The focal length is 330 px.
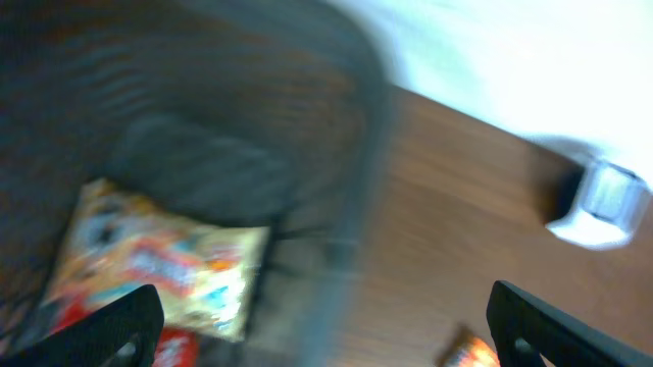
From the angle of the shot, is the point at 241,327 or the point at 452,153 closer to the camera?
the point at 241,327

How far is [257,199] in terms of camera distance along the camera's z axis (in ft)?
1.42

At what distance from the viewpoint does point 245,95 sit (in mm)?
337

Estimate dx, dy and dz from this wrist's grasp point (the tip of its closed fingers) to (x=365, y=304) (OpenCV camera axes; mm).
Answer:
(55, 136, 372)

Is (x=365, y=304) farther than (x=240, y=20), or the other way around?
(x=365, y=304)

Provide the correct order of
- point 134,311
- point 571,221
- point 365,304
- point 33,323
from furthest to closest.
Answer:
point 571,221 → point 365,304 → point 33,323 → point 134,311

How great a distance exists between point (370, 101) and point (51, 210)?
337 millimetres

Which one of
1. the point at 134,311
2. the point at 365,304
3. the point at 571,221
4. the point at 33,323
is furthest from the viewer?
the point at 571,221

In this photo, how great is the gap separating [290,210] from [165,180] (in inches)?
6.30

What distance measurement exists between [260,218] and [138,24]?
246mm

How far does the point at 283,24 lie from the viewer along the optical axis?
0.766ft

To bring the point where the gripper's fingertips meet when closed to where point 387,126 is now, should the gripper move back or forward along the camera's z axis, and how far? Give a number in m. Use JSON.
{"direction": "forward", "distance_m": 0.116}

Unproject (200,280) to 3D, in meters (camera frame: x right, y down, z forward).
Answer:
(-0.138, 0.105, 0.359)

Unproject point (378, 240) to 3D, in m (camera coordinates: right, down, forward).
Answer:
(0.075, 0.083, 0.490)

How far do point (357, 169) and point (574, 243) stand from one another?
1.786 feet

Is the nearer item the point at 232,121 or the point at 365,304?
the point at 232,121

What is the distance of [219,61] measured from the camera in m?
0.30

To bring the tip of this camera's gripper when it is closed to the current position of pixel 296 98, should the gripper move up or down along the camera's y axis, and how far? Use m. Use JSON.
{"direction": "up", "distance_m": 0.114}

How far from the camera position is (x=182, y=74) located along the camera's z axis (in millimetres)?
339

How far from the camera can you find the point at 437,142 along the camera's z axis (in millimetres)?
546

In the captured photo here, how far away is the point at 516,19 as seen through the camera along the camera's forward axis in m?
0.38

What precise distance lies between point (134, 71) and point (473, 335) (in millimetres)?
562

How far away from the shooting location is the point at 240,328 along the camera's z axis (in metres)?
0.38

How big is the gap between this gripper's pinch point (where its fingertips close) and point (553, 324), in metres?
0.06

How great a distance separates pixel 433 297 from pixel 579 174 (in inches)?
14.40

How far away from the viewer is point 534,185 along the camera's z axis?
1.867 feet

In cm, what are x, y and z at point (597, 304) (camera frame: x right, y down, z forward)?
(44.8, 20.0, 54.4)
